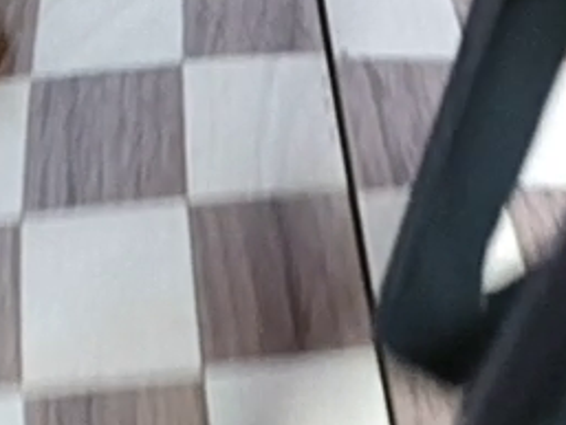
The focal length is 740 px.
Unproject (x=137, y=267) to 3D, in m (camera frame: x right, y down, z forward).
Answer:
(-0.024, 0.009, 0.123)

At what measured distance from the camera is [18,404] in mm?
111

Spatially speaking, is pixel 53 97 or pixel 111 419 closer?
pixel 111 419

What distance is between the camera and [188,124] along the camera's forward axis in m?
0.14

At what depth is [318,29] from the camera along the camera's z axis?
149mm

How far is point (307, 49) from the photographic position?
0.480ft

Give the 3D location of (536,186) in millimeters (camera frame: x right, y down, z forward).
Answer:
(48, -6, 136)

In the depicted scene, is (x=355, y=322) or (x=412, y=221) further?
(x=355, y=322)

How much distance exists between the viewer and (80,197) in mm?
128

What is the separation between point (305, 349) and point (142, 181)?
0.04m

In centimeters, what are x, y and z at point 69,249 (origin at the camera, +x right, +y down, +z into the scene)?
(-3.7, 0.6, 12.3)

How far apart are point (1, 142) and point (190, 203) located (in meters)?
0.04

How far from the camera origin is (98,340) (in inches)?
4.58

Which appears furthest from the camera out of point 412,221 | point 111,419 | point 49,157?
point 49,157

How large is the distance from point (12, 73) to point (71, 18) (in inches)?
0.67

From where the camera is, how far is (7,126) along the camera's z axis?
0.440 ft

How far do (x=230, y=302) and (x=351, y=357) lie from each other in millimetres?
22

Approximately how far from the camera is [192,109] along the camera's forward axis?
5.43 inches

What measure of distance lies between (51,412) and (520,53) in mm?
86

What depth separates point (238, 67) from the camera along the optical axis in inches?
5.63

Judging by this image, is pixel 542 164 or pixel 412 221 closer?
pixel 412 221

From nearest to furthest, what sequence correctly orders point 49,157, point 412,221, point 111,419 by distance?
1. point 412,221
2. point 111,419
3. point 49,157
